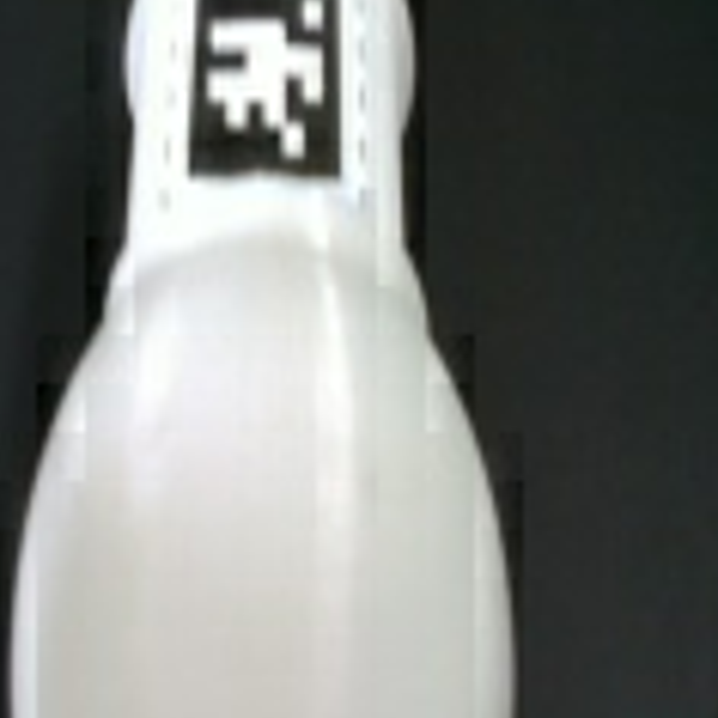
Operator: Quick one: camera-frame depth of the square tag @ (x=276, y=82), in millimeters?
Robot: 124 millimeters
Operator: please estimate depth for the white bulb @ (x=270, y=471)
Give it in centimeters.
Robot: 10.2 centimeters
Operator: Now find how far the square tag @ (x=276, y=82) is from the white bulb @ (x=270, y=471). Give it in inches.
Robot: 1.4 inches
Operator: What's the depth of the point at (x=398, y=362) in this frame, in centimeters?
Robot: 10.9 centimeters
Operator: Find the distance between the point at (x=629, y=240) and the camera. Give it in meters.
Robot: 0.175 meters
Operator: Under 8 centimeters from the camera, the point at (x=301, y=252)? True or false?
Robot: false
